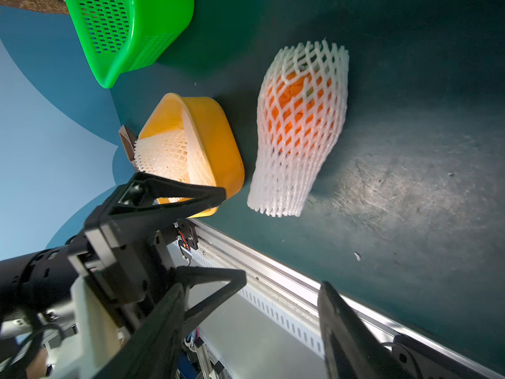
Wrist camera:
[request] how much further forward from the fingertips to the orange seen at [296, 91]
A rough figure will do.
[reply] Looks like 10 cm.
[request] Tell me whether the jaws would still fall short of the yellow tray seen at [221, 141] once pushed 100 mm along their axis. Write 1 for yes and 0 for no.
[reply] 1
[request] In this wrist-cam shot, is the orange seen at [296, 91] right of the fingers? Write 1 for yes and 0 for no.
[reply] 1
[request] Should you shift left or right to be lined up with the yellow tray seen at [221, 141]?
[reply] left
